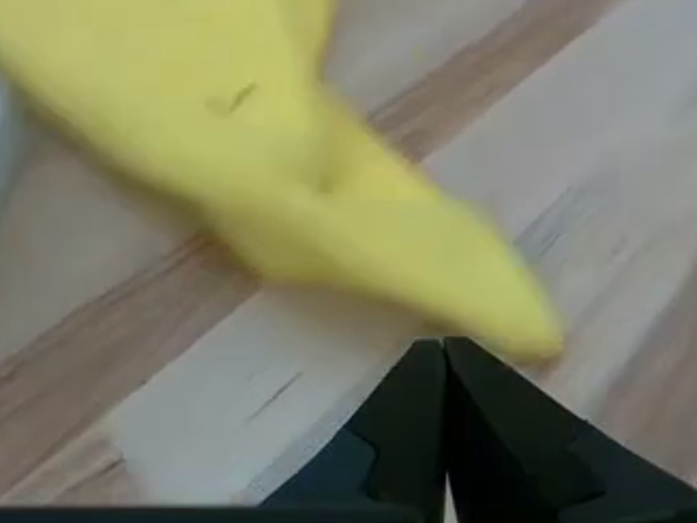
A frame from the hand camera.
ok so the point at column 419, row 41 and the point at column 239, row 136, which one is further away from the camera in this shot
[A] the point at column 239, row 136
[B] the point at column 419, row 41
=> B
I need the actual distance from the point at column 616, row 26 to the point at column 552, row 118, not the on-screen one.
[A] 6.0 centimetres
[B] 9.2 centimetres
=> A
What's the range from the camera to the point at column 185, row 82?
[A] 41.0 centimetres
[B] 23.3 centimetres
=> B
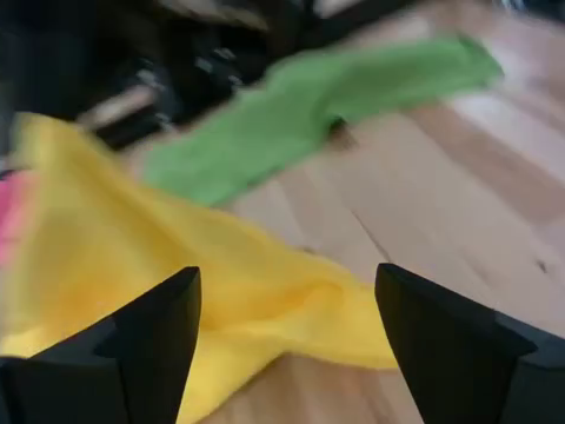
ok so the point at column 39, row 65 and the point at column 396, row 284, which one is further away from the camera in this shot
[A] the point at column 396, row 284
[B] the point at column 39, row 65
=> B
I need the actual distance from the point at column 313, row 224 to the point at column 420, row 18, not the on-screen one.
[A] 35.2 centimetres
[B] 67.3 centimetres
=> A
What's the range from the camera to the point at column 491, row 161?
[A] 75.8 centimetres
[B] 20.1 centimetres
[C] 31.2 centimetres
[D] 48.7 centimetres
=> C
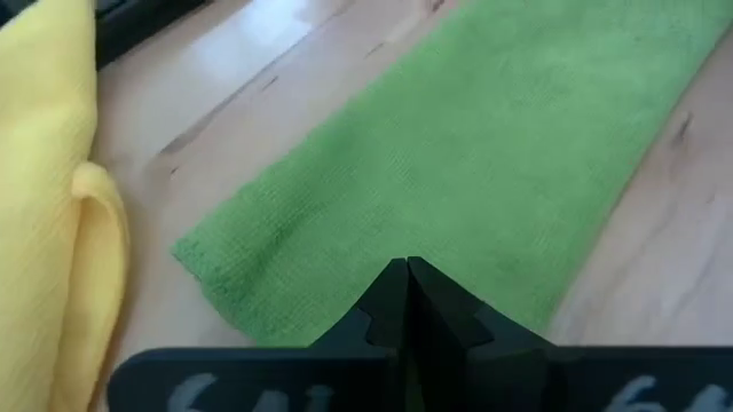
ok so the point at column 339, row 329 and the point at column 546, row 119, which one is further away from the camera in this shot
[A] the point at column 546, row 119
[B] the point at column 339, row 329
=> A
I need the actual distance from the point at column 357, row 315 to the point at column 160, row 369, not the on-screen one.
[A] 3.9 centimetres
[B] 5.5 centimetres
=> A
What's the range from the camera to the point at column 68, row 378?
[A] 17.7 centimetres
[B] 4.3 centimetres
[C] 11.1 centimetres
[D] 6.9 centimetres
=> C
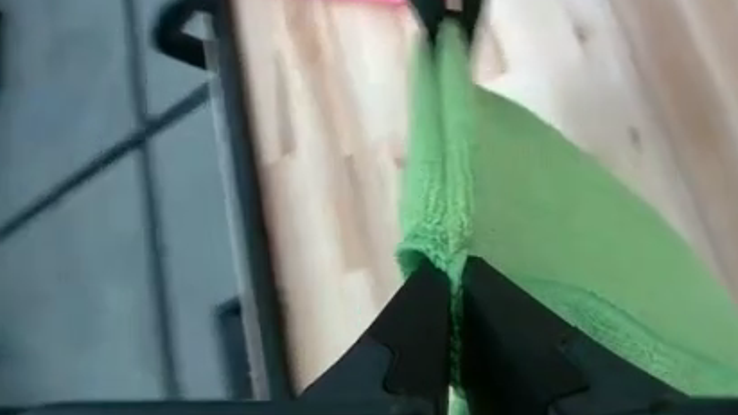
ok so the point at column 300, row 35 and the point at column 379, row 340, which one is further away from the camera in this shot
[A] the point at column 379, row 340
[B] the point at column 300, row 35
=> B
I need the actual distance from the point at column 641, row 67 to the point at column 65, row 141, not the on-screen one.
[A] 527.9 centimetres
[B] 270.0 centimetres
[C] 1031.9 centimetres
=> B
What's the range from the camera to the point at column 65, row 141?
[A] 1051.4 centimetres
[B] 521.0 centimetres
[C] 258.2 centimetres
[D] 128.0 centimetres
=> C
